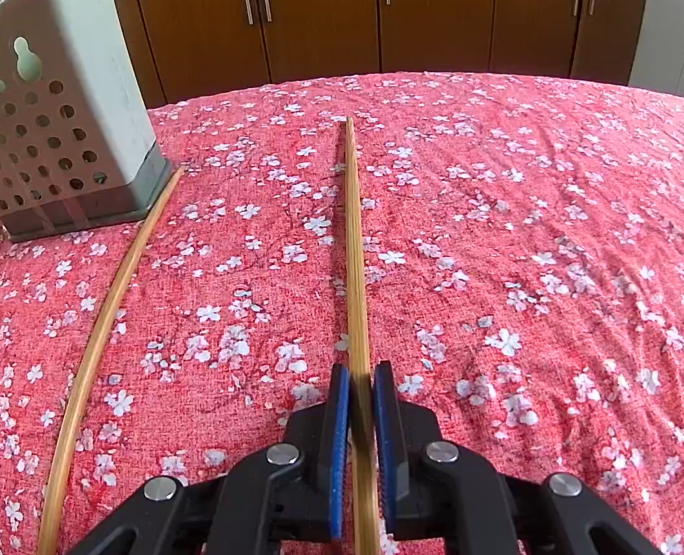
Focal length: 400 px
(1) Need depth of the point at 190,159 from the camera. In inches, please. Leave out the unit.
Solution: 9.2
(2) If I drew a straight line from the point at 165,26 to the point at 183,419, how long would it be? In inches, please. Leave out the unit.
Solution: 51.5
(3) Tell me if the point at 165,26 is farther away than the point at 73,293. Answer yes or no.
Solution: Yes
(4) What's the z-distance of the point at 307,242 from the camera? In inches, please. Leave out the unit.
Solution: 6.9
